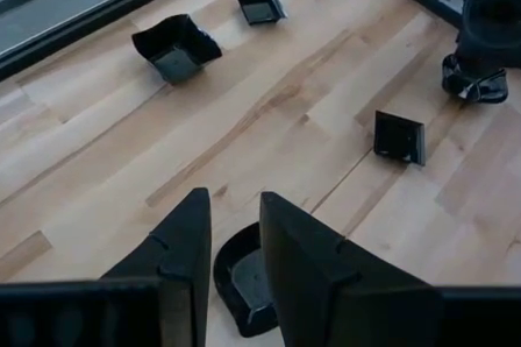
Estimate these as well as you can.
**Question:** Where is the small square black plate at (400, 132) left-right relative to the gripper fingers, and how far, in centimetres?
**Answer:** Right: 22.6 centimetres.

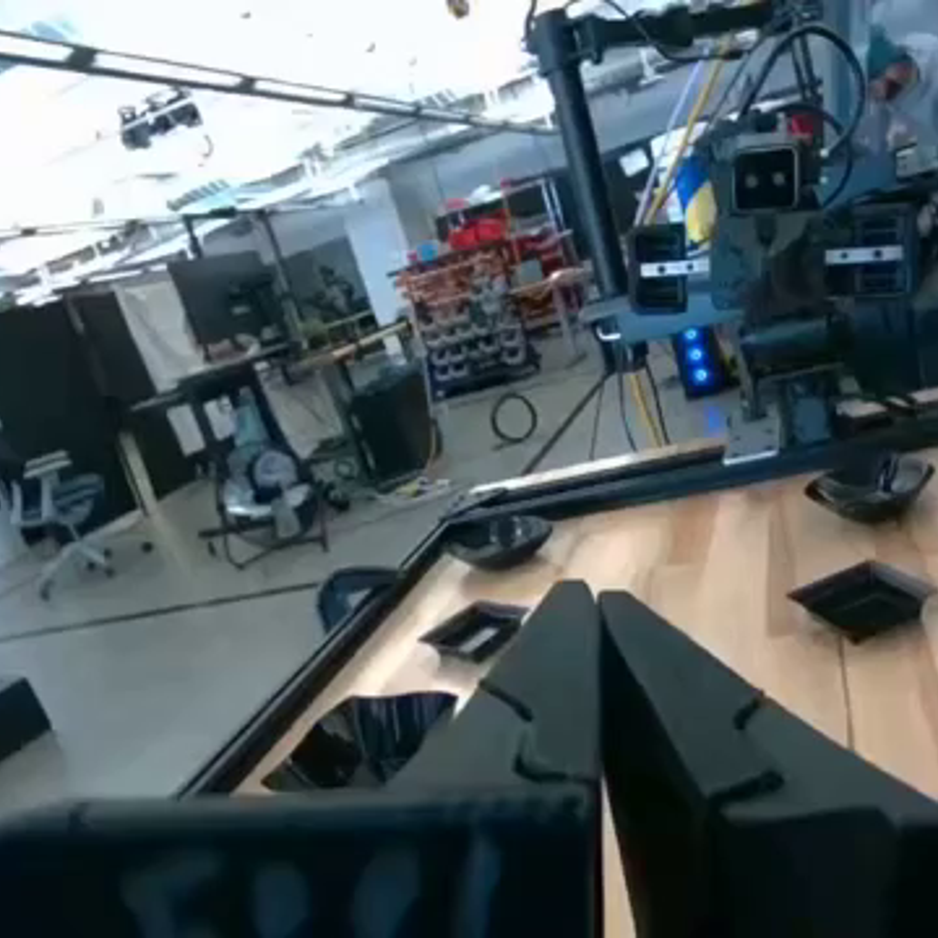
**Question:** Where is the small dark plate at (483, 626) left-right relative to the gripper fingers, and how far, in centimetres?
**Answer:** Left: 4.1 centimetres.

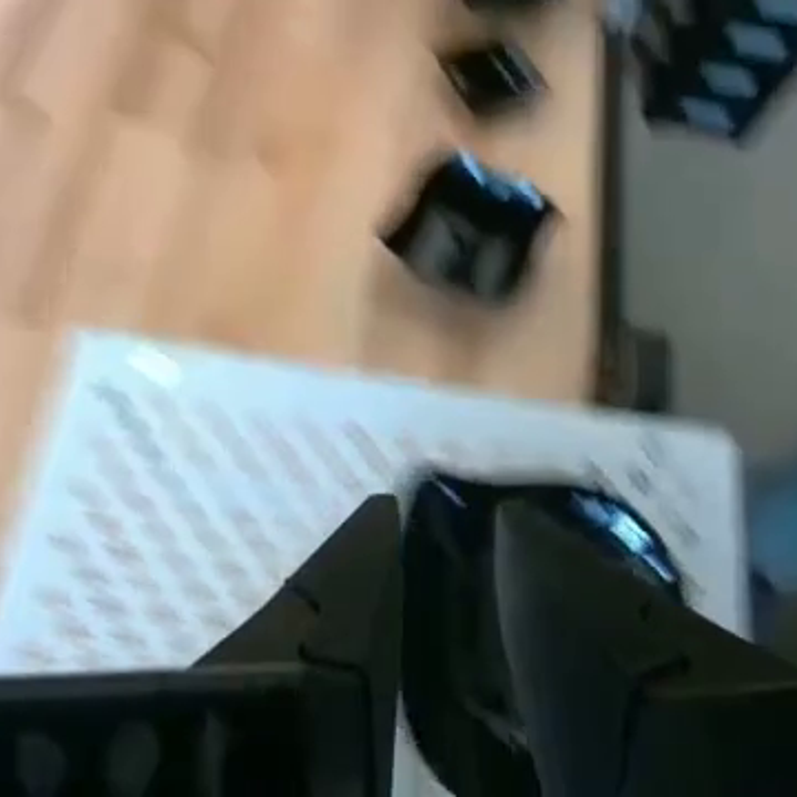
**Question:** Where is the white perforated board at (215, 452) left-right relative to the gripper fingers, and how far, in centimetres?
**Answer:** Left: 6.7 centimetres.

